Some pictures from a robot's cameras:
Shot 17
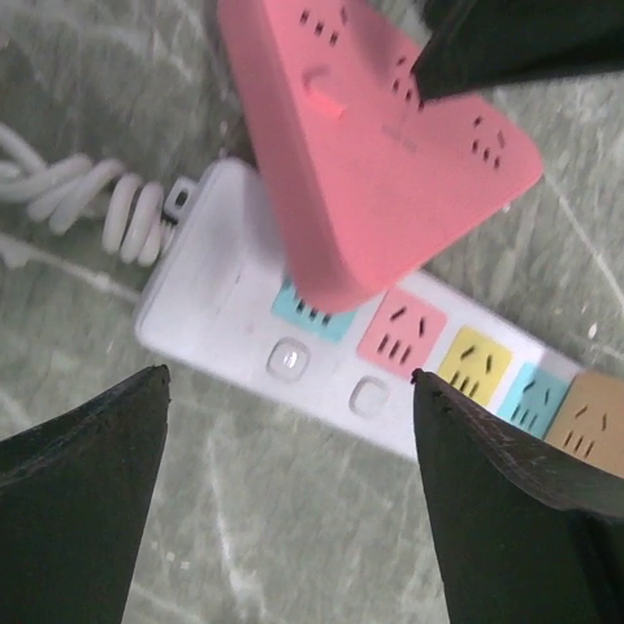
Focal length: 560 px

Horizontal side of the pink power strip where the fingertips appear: left
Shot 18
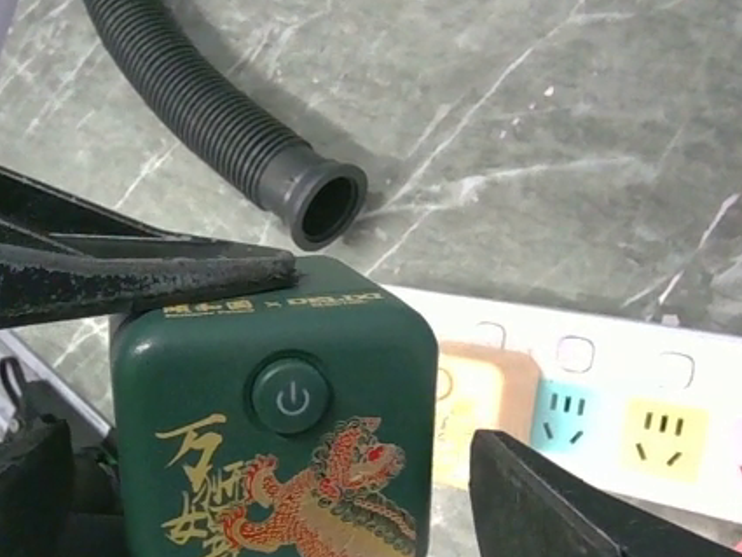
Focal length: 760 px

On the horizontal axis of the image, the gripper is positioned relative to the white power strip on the left.
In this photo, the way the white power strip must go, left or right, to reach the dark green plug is left.
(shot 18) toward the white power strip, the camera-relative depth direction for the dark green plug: farther
